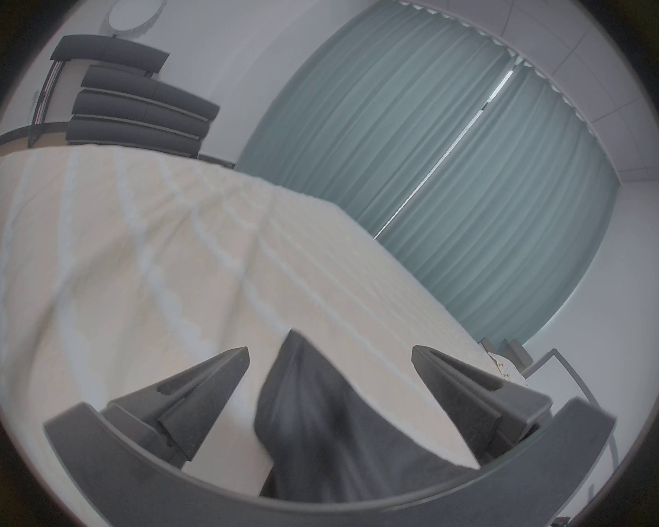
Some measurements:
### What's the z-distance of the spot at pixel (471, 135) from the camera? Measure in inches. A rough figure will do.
The spot at pixel (471, 135) sits about 35 inches away.

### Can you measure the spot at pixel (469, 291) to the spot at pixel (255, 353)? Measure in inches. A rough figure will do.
61 inches

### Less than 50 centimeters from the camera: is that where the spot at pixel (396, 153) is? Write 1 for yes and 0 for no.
0

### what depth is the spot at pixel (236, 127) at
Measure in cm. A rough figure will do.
It's about 136 centimeters away.

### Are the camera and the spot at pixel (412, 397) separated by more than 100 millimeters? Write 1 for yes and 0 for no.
1

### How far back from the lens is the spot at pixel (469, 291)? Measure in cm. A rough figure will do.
It's about 114 centimeters away.

